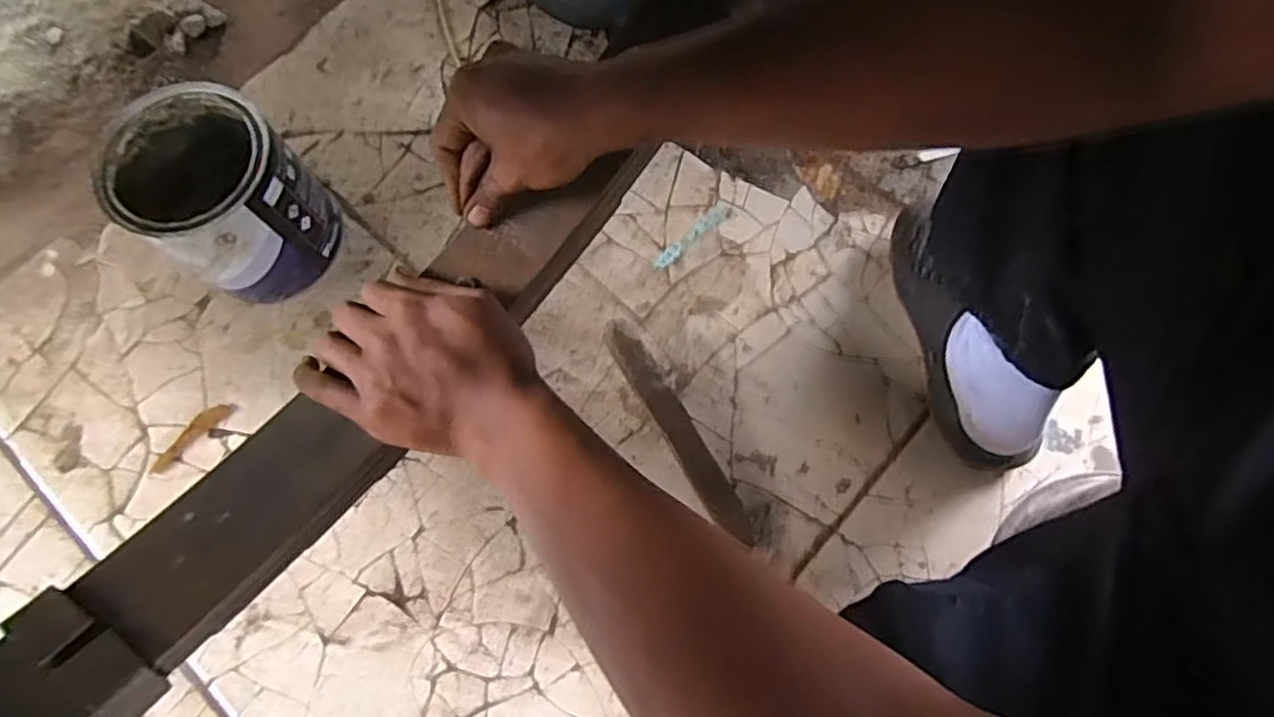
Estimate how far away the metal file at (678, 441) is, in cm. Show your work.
Endpoints: (610, 321), (748, 545)
True size ≈ 24.3 cm
Size in the image = √((748 - 610)² + (545 - 321)²) = 263 px
Focal length ≈ 690 px
Depth = focal length × true size / size in the image = 690 × 24.3 / 263 = 63.8 cm
